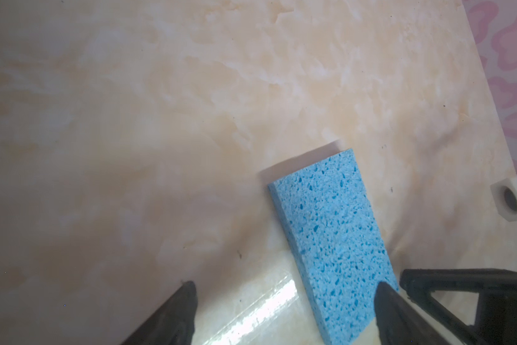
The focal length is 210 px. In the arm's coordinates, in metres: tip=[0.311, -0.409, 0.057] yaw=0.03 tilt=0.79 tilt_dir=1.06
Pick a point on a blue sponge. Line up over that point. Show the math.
Blue sponge: at (322, 204)
Spot straight below the gripper: (247, 270)
Gap right in the picture ≈ 0.051 m
Gap up in the picture ≈ 0.039 m
Picture right, in the arm's axes = (cos(yaw), sin(yaw)) = (cos(0.03), sin(0.03)) = (1.000, 0.030)
Picture up, in the arm's axes = (-sin(yaw), cos(yaw)) = (-0.030, 1.000)
Move = gap right * picture right + gap up * picture up = 0.051 * (1.000, 0.030) + 0.039 * (-0.030, 1.000) = (0.050, 0.041) m
Target = tip + move = (0.311, -0.409) + (0.050, 0.041) = (0.361, -0.368) m
Length of the move = sqrt(0.050^2 + 0.041^2) = 0.065 m
Lined up before moving (within 0.02 m)? 0.065 >= 0.02, so no
